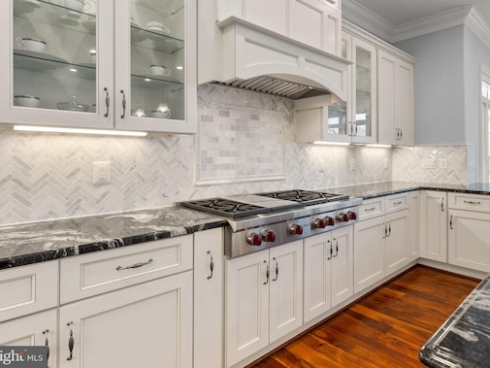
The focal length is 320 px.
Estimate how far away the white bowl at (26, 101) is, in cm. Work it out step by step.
Edges: (13, 100), (39, 102)
True span ~ 11.3 cm
Apparent span = sqrt((39 - 13)**2 + (102 - 100)**2) = 26 px
Depth = focal length * true span / apparent span = 320 * 11.3 / 26 = 139.1 cm
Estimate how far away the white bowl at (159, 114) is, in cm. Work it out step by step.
Edges: (151, 113), (170, 115)
True span ~ 11.0 cm
Apparent span = sqrt((170 - 151)**2 + (115 - 113)**2) = 19 px
Depth = focal length * true span / apparent span = 320 * 11.0 / 19 = 185.3 cm
